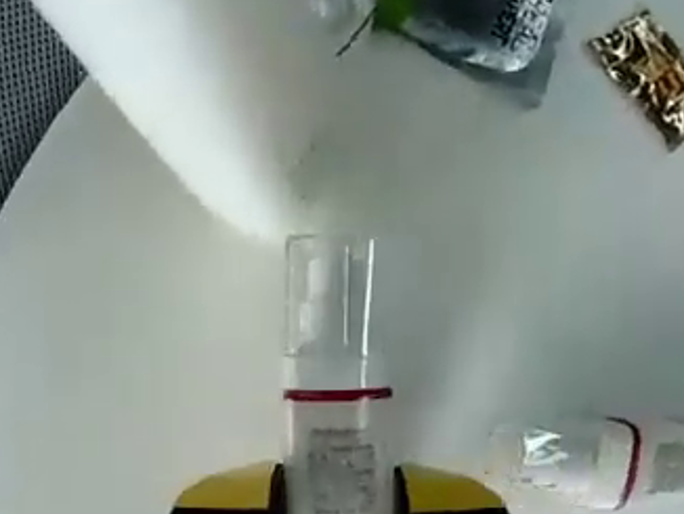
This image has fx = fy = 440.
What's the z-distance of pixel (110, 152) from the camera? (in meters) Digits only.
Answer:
0.151
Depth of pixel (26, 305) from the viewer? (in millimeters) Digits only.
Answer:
138
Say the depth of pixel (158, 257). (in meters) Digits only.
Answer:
0.142
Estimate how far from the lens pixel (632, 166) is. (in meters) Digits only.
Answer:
0.150
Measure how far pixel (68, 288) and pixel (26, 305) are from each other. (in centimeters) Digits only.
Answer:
2.2
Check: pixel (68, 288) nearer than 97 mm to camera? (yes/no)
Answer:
no
